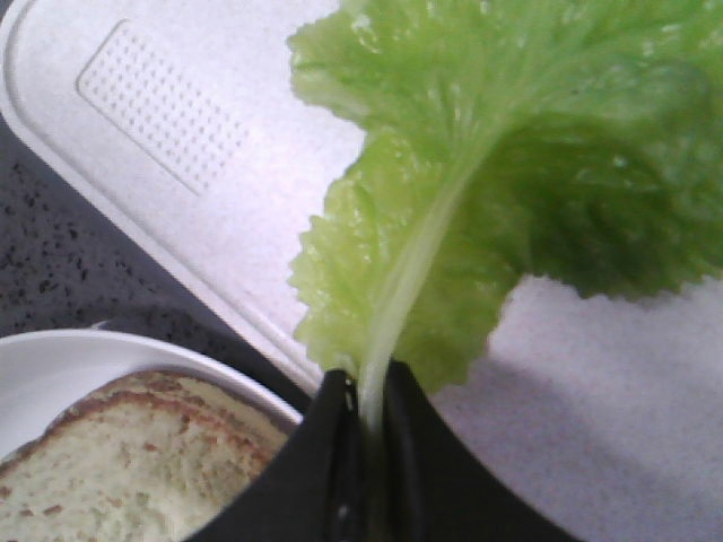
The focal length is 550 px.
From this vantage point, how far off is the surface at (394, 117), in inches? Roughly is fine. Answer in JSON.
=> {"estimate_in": 5}
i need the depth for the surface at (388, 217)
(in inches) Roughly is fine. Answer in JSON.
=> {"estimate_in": 5}
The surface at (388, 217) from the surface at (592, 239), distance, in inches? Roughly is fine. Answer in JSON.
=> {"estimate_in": 2}
